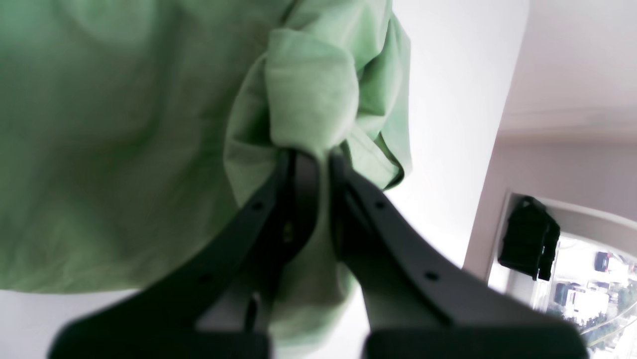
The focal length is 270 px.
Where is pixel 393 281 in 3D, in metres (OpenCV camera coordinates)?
(0.018, 0.024, 0.065)

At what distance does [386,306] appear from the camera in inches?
2.79

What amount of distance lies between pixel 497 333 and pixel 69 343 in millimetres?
63

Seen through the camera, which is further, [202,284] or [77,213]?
[77,213]

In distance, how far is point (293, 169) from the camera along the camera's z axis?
103 mm

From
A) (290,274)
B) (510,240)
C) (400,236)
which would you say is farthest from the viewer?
(510,240)

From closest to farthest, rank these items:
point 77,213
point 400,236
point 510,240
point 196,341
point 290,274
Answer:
point 196,341 → point 400,236 → point 290,274 → point 77,213 → point 510,240

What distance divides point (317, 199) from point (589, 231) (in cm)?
178.9

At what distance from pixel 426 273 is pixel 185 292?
5.1 cm

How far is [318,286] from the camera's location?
10.1cm

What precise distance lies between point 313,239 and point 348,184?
2.4cm

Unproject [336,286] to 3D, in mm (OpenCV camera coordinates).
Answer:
(6, 40, 102)

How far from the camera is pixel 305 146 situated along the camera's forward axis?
10.8 cm

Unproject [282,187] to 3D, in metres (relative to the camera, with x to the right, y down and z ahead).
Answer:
(-0.012, 0.003, 0.094)

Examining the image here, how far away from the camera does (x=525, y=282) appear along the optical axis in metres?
1.357

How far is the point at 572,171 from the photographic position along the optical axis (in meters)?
1.328

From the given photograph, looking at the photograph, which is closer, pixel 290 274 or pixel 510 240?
pixel 290 274

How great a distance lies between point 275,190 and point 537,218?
1.649m

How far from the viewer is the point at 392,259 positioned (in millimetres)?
64

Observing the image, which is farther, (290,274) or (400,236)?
(290,274)

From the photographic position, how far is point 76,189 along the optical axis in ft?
0.485

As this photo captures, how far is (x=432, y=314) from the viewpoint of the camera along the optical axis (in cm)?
5.1
